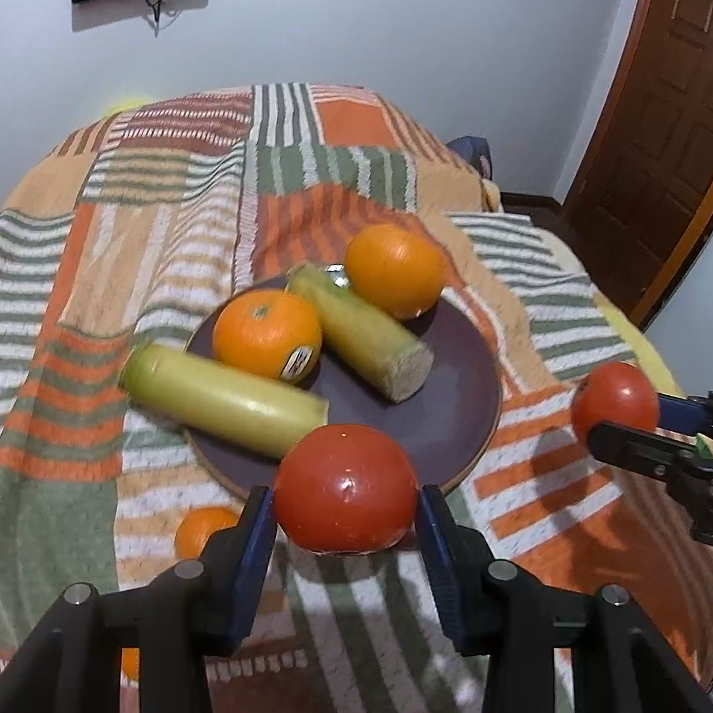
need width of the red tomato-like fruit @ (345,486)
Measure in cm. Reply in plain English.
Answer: Edge to edge, the red tomato-like fruit @ (345,486) spans 4.3 centimetres.
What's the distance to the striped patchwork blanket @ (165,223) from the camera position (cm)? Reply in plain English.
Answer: The estimated depth of the striped patchwork blanket from the camera is 33.1 centimetres.
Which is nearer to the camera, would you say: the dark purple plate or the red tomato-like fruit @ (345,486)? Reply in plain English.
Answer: Looking at the dark purple plate and the red tomato-like fruit @ (345,486), what sits nearer the lens is the red tomato-like fruit.
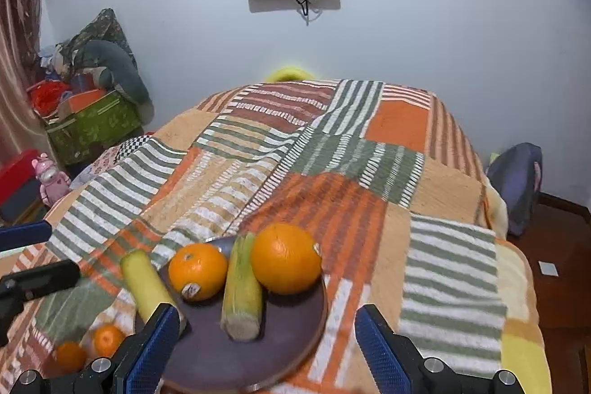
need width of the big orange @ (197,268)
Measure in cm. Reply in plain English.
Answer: Edge to edge, the big orange @ (197,268) spans 5.9 centimetres.
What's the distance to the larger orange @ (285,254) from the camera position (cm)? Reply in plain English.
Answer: The estimated depth of the larger orange @ (285,254) from the camera is 23.6 centimetres.
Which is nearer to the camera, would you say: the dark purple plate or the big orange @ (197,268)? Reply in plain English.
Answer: Looking at the dark purple plate and the big orange @ (197,268), what sits nearer the lens is the dark purple plate.
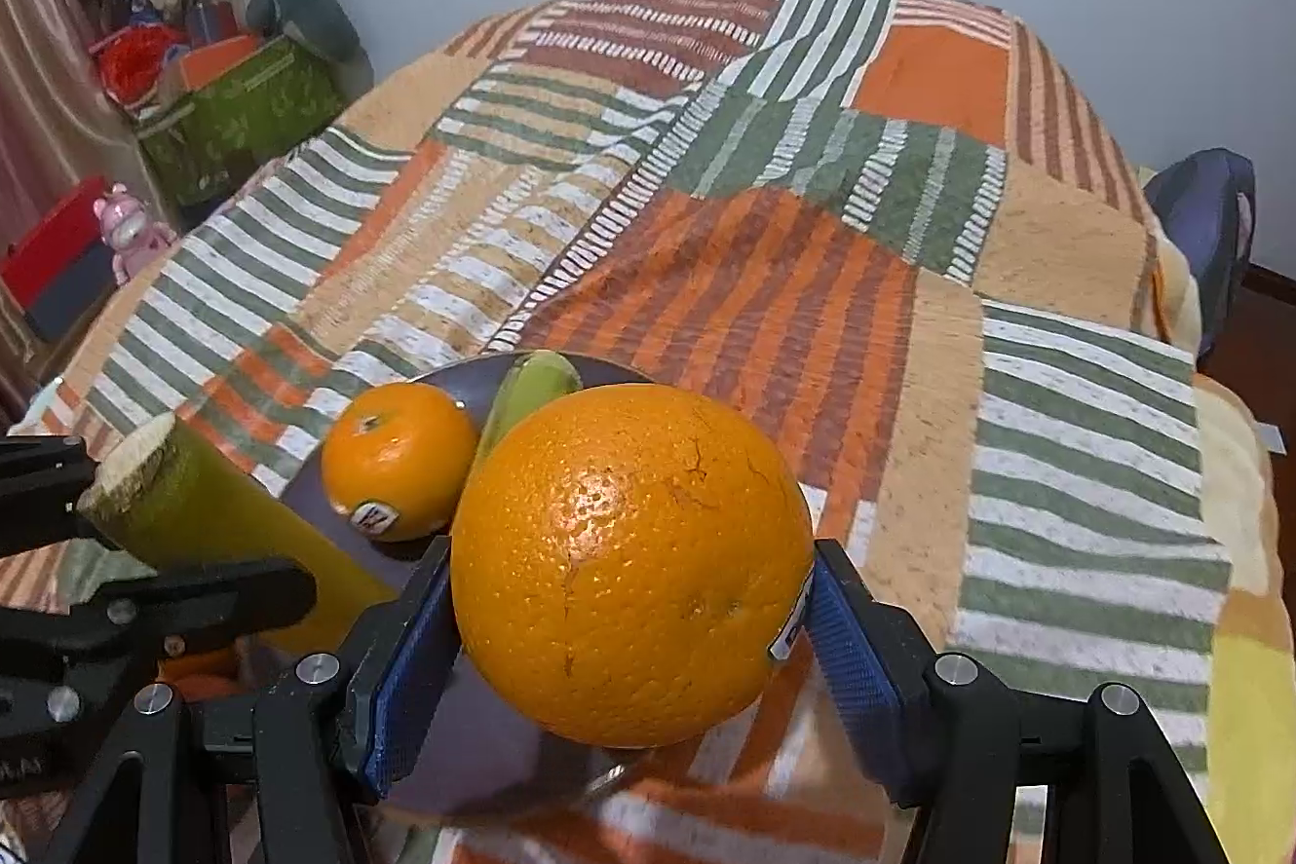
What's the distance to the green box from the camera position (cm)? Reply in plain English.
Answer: The estimated depth of the green box from the camera is 119.6 centimetres.
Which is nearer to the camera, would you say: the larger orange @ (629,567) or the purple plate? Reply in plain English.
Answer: Looking at the larger orange @ (629,567) and the purple plate, what sits nearer the lens is the larger orange.
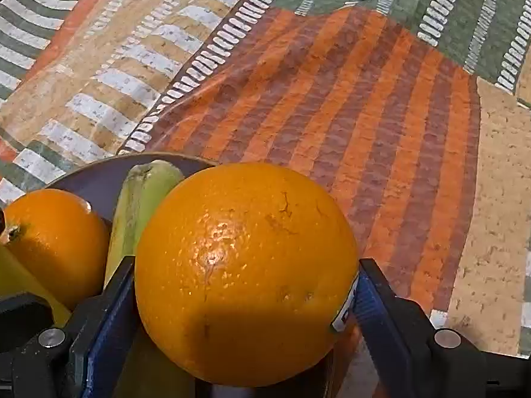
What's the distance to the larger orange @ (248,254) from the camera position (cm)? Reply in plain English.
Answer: The estimated depth of the larger orange @ (248,254) from the camera is 8.5 centimetres.
